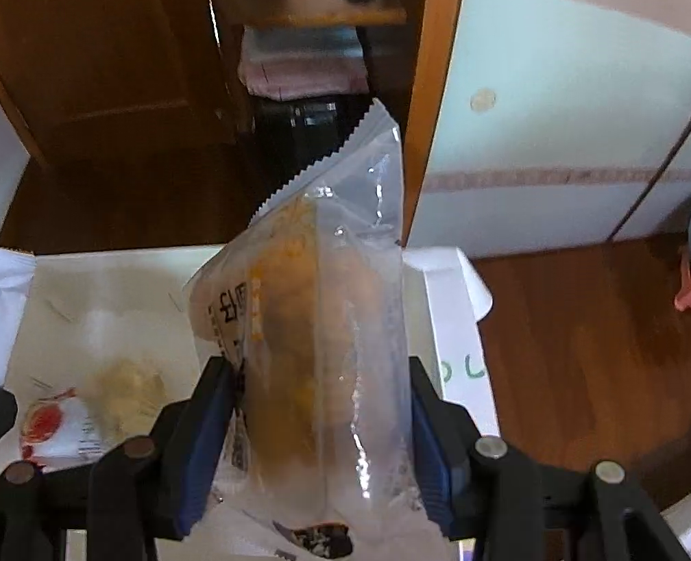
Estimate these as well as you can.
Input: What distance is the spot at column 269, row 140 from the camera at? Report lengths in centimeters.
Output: about 95.9 cm
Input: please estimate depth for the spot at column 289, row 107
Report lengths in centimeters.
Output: about 87.3 cm
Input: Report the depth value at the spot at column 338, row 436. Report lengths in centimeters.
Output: about 8.6 cm
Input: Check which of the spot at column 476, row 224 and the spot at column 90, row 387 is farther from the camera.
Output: the spot at column 476, row 224
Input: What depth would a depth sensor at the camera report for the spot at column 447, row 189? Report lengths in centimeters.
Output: about 87.1 cm
